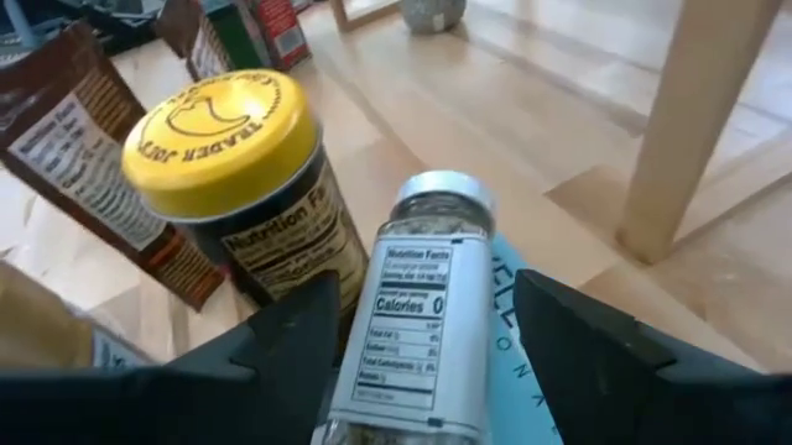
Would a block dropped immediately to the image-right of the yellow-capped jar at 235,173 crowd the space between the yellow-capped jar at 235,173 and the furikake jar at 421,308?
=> yes
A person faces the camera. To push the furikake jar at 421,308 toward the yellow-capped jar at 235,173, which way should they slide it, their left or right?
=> right
